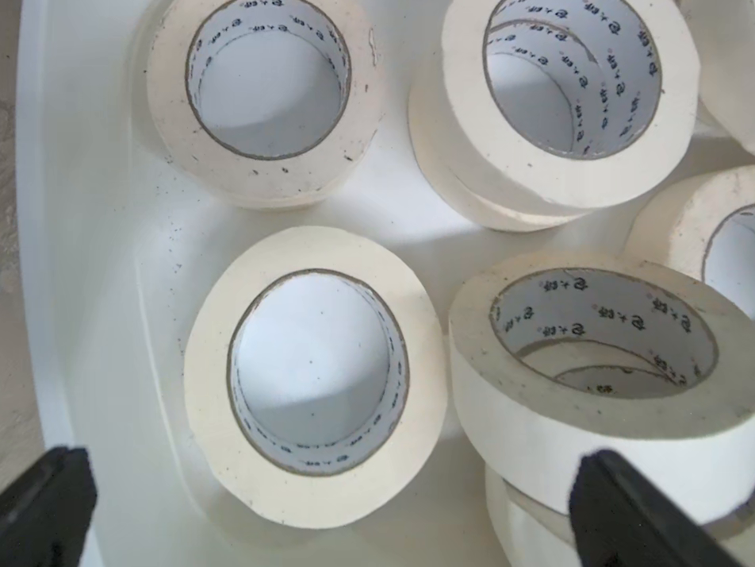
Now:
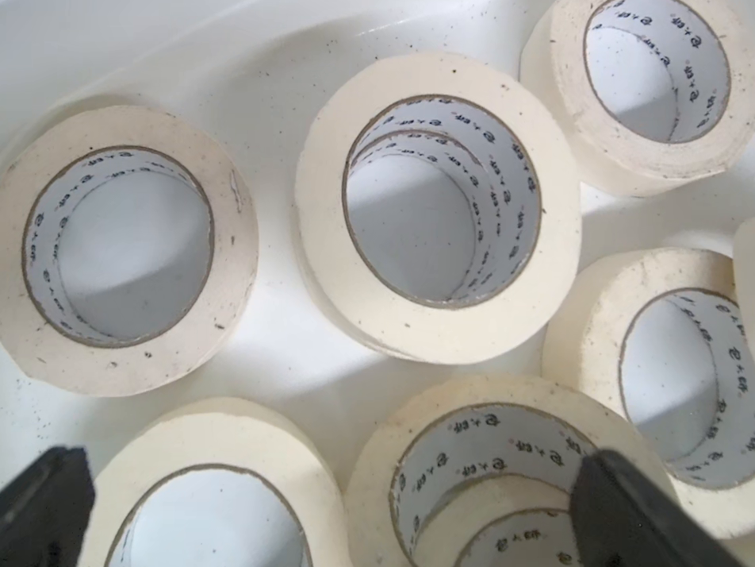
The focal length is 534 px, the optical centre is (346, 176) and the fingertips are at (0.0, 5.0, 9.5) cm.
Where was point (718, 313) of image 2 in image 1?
out of view
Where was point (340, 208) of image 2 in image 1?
[480, 58]
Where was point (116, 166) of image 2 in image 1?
[262, 17]
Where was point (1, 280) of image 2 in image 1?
[166, 86]
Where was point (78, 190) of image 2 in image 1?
[227, 32]
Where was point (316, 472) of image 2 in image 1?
[420, 295]
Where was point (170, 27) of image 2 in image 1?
out of view
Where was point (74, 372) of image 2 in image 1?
[222, 172]
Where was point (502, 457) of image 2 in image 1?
[582, 323]
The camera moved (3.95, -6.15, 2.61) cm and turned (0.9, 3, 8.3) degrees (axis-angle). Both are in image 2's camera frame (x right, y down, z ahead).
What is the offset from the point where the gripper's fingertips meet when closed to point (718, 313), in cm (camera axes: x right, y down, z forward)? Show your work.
In image 1: out of view, so can't triangulate
Depth ≈ 25.8 cm
Right of the camera ≈ 18.1 cm
Down from the camera ≈ 6.2 cm
Offset = (right, down, depth) − fingertips = (18.1, 6.2, 25.8) − (0.0, 5.0, 9.5) = (18.1, 1.2, 16.3) cm
Would the fingertips close on that exact spot? no
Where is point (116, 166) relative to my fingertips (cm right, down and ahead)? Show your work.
In image 1: (262, 17)
Lens distortion: small, but non-square pixels can throw off triangulation
Depth ≈ 25.4 cm
Right of the camera = (x − centre x) × depth ÷ focal length = (116 − 346) × 25.4 ÷ 534 = -10.9 cm
Down from the camera = (y − centre y) × depth ÷ focal length = (166 − 176) × 25.4 ÷ 534 = -0.5 cm
Offset = (right, down, depth) − fingertips = (-10.9, -0.5, 25.4) − (0.0, 5.0, 9.5) = (-10.9, -5.5, 15.9) cm
Would the fingertips close on that exact spot? no
